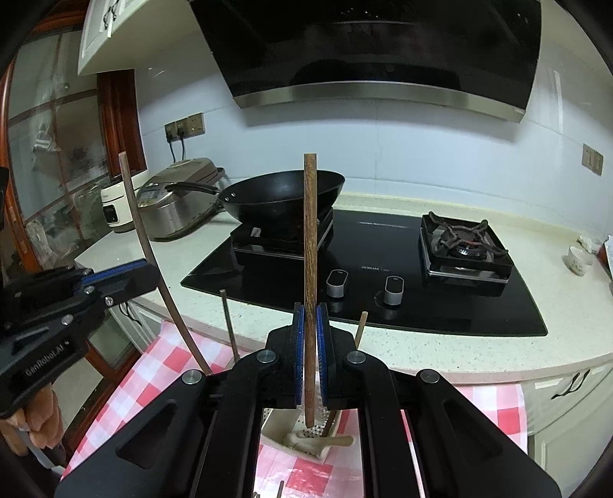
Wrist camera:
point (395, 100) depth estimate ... 0.582 metres
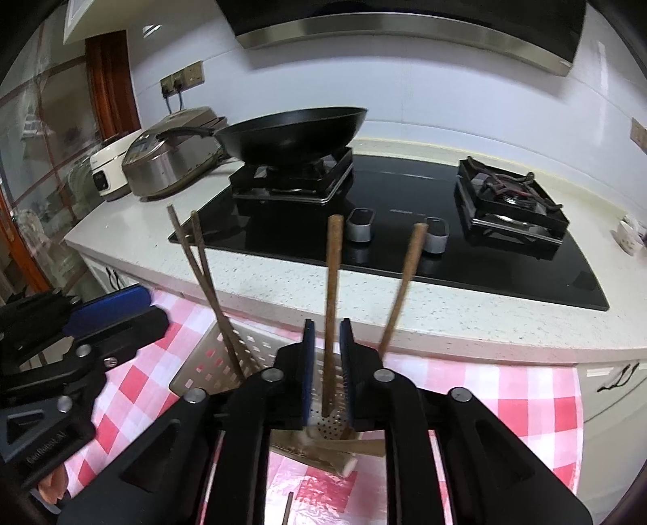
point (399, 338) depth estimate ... 0.255 metres
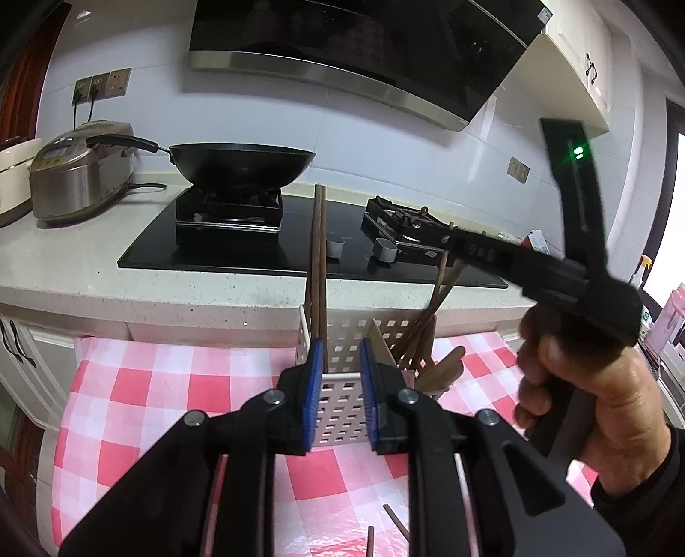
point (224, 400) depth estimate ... 0.279 metres
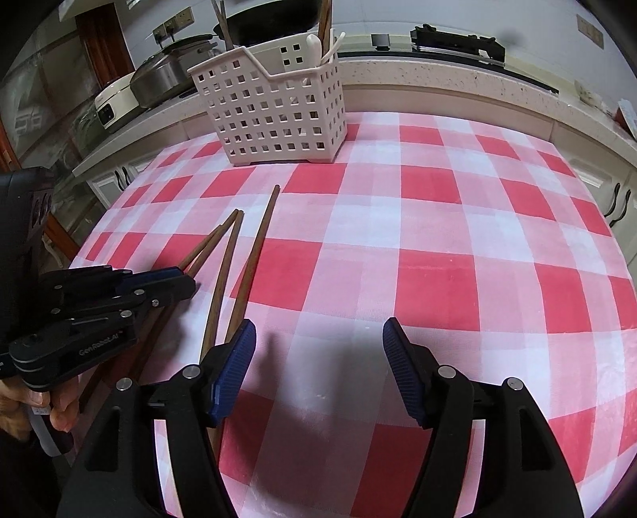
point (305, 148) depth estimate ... 0.245 metres
